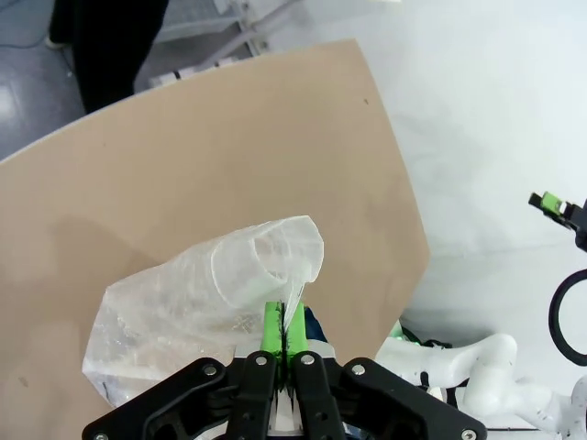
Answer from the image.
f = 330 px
The depth of pixel [215, 33] is 135.0 centimeters.
Pixel [66, 209] lies at roughly 25.7 centimeters from the camera.
Comparing pixel [481, 197] and pixel [16, 272], the smaller distance from the camera belongs to pixel [16, 272].
The camera is separated from pixel [478, 328] by 132.5 centimeters.
From where the picture was taken, pixel [515, 30] is about 75.7 centimeters away.
The camera depth at pixel [373, 291] is 61.3 centimeters.
As the crow flies, pixel [373, 291] to pixel [215, 33] is 135.8 centimeters.
The 3D distance between pixel [478, 328] and pixel [16, 272] comes to 163.8 centimeters.
